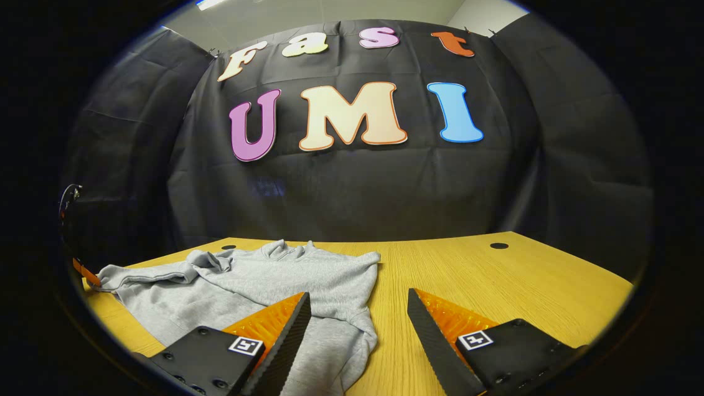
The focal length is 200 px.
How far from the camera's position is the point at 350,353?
14.4 cm

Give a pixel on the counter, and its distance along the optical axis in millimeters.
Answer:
(518, 276), 262 millimeters

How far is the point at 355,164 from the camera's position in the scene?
0.653m

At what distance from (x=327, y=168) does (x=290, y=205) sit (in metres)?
0.204

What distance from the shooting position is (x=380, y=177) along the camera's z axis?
2.121 feet

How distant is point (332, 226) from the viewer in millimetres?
688

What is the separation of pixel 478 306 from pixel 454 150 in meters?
0.565

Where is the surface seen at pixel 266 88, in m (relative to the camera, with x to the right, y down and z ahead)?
(-0.367, -0.534, 0.676)

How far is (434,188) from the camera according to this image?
626 millimetres

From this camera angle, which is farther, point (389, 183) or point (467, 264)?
point (389, 183)

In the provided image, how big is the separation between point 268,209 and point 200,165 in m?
0.468

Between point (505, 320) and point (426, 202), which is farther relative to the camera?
point (426, 202)

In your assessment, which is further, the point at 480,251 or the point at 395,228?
the point at 395,228

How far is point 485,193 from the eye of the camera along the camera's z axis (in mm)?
604

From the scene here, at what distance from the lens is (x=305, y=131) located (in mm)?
669

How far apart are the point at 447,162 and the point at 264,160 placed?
65.9 cm

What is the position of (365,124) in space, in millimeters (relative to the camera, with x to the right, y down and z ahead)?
(45, -286, 641)

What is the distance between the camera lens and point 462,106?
591 millimetres
